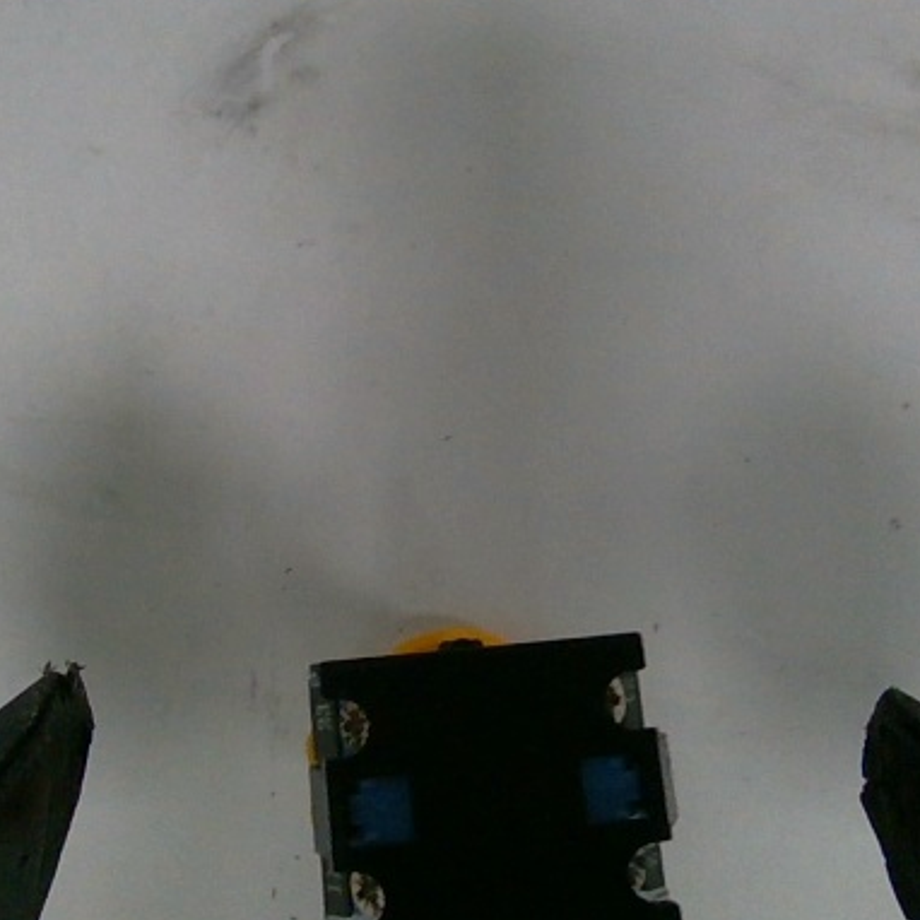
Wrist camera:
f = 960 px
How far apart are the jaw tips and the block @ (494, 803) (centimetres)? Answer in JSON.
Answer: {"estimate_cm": 1.4}
